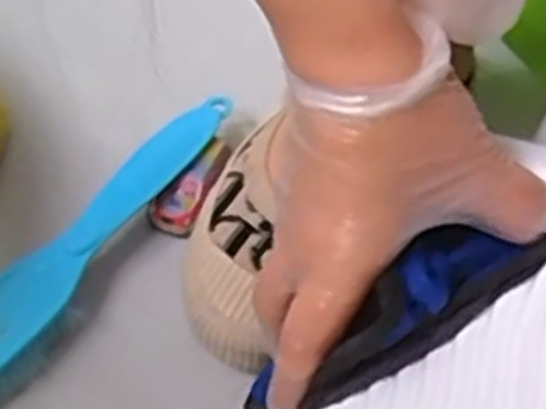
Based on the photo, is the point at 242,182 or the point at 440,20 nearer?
the point at 440,20

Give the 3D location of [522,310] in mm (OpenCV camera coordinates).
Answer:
(87, 37, 354)

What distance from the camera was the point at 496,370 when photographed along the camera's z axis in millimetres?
341

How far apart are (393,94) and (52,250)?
22.8 centimetres

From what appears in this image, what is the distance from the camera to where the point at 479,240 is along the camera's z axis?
1.187ft

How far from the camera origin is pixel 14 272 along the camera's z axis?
470 millimetres

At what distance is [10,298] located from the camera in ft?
1.500

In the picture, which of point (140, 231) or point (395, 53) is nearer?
point (395, 53)

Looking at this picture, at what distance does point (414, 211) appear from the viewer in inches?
13.07

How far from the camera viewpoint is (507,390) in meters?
0.334

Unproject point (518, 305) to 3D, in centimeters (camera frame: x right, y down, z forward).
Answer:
(8.6, 3.5, 35.6)

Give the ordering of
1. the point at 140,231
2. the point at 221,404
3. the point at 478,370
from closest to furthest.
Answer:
the point at 478,370 < the point at 221,404 < the point at 140,231

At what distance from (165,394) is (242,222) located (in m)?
0.092

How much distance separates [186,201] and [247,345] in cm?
9.5

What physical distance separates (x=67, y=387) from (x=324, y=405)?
16.3 centimetres

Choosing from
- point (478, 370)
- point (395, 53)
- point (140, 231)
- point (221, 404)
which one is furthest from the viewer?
point (140, 231)

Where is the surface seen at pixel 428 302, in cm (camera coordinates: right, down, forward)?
(5.3, 3.3, 34.4)

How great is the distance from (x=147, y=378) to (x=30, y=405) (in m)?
0.058

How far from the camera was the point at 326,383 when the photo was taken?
1.175ft

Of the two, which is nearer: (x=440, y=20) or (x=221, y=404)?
(x=440, y=20)

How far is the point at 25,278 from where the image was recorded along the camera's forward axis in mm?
467

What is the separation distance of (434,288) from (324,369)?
0.160 feet

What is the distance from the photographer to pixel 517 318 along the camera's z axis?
353 mm
